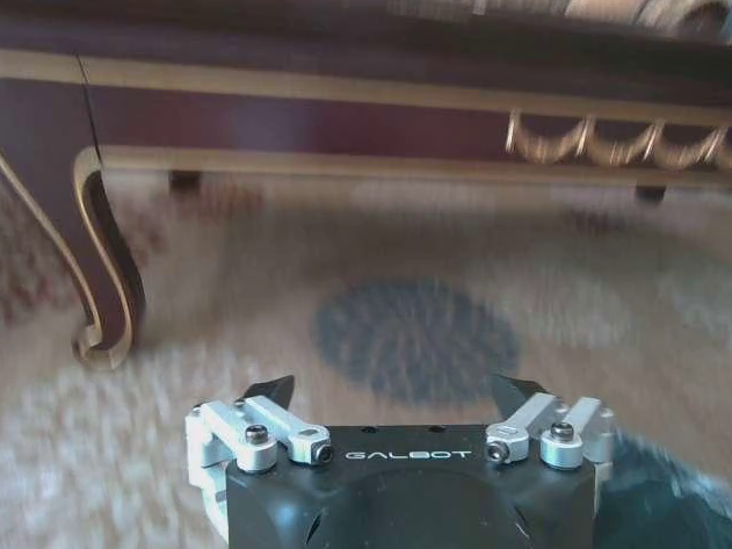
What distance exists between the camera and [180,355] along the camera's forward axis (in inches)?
28.05

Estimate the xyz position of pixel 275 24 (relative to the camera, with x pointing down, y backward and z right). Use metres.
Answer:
(-0.261, -0.479, -0.094)

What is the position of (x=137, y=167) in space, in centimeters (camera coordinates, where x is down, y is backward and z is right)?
(-12.7, -54.6, -27.2)

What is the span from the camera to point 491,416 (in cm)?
66.4

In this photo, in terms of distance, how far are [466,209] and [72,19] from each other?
3.612 ft

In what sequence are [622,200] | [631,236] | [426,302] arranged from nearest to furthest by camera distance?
[426,302]
[631,236]
[622,200]

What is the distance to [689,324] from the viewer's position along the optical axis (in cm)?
92.5

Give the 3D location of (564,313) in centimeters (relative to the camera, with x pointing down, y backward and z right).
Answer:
(8.0, -91.7, 40.1)

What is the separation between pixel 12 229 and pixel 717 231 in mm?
1927

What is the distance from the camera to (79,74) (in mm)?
481

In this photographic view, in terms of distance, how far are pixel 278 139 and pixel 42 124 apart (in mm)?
254

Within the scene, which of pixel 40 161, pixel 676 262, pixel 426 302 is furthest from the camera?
pixel 676 262

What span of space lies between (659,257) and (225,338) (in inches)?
44.12

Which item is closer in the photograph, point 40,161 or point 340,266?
point 40,161

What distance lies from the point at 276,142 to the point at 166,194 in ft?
2.740

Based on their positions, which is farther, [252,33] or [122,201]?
[122,201]

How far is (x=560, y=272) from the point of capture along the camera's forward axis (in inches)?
42.27

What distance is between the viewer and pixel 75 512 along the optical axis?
485mm

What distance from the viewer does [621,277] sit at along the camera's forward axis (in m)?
1.078

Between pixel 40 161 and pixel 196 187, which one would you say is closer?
pixel 40 161

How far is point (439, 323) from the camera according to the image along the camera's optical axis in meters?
0.851

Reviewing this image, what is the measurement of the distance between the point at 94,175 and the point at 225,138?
162mm

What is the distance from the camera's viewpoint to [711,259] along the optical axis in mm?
1220
